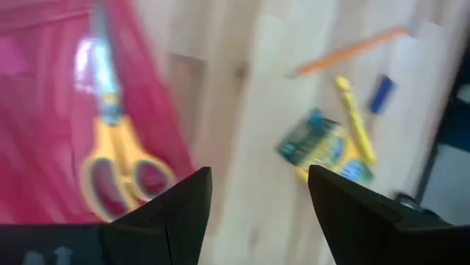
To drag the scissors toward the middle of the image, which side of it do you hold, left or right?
right
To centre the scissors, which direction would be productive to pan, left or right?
left
